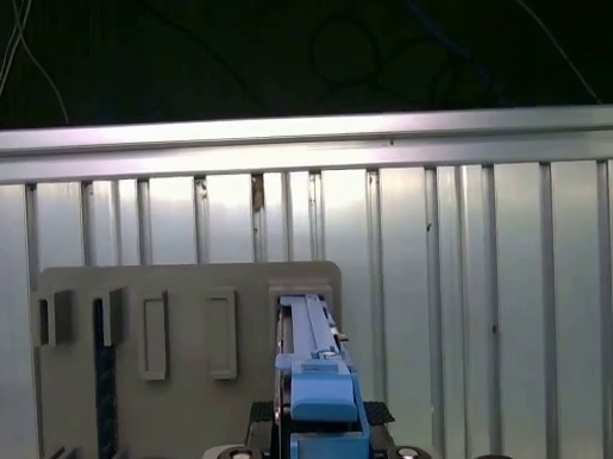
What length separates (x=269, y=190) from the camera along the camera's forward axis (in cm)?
32.9

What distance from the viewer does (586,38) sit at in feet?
3.928

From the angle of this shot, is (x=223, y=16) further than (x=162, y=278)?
Yes

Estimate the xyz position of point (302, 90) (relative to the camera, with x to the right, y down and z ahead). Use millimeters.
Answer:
(-10, -341, 1173)

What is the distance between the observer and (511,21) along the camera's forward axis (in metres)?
1.189

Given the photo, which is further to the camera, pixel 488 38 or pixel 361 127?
pixel 488 38

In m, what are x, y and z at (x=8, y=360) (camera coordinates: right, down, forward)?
(-0.211, 0.093, 0.321)

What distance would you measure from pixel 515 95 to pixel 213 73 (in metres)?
0.748

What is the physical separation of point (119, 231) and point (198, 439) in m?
0.154

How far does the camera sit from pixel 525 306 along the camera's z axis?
33.4cm

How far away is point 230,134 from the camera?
12.84 inches

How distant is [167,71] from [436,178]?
3.298 ft

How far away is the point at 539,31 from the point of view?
119.2 centimetres

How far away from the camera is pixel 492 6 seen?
1.187m

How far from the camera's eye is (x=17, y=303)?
32.2 centimetres

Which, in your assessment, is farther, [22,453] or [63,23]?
[63,23]

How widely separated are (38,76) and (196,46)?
0.407 metres
